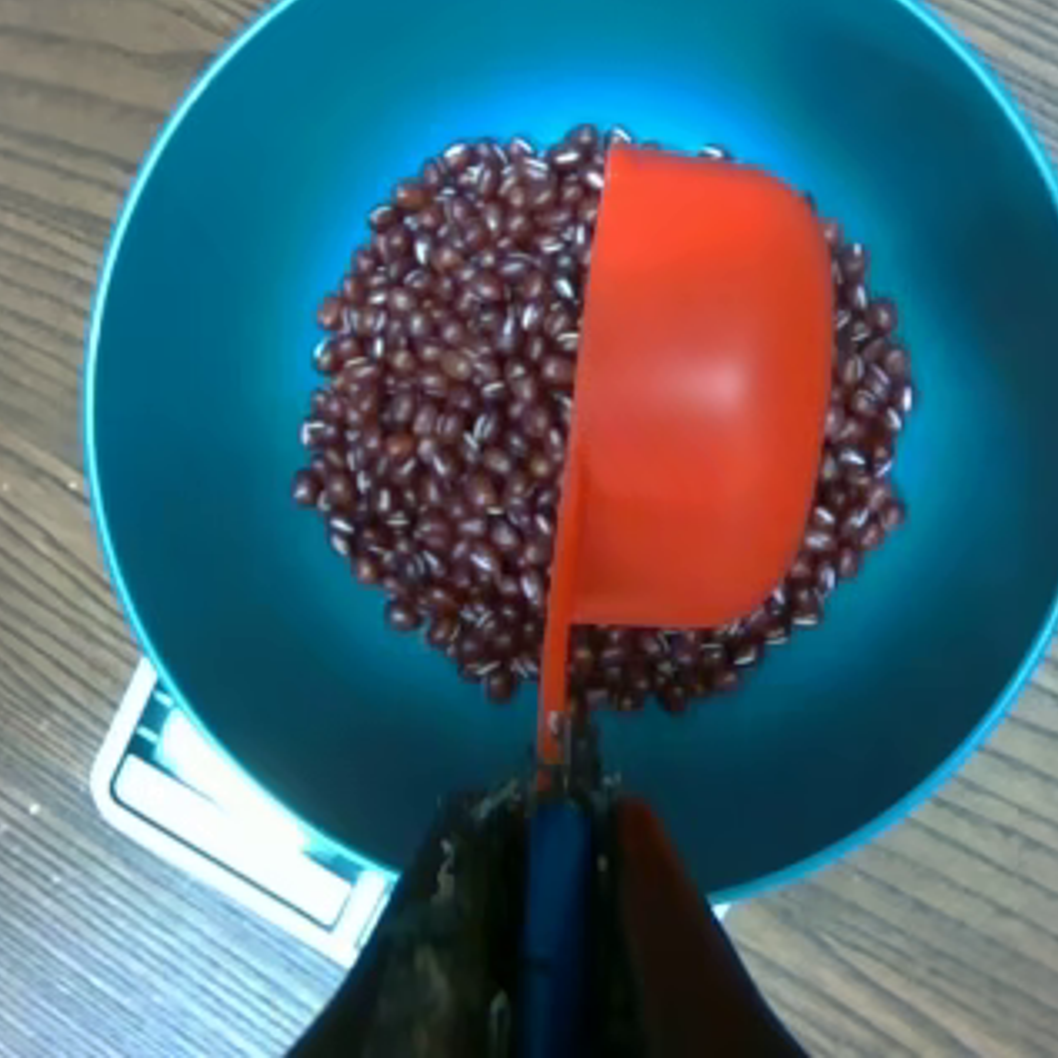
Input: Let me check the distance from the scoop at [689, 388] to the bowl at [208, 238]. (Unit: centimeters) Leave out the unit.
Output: 11.9
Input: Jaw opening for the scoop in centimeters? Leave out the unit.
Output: 3.0
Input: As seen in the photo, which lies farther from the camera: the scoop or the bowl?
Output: bowl
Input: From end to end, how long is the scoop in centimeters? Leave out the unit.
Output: 5.7
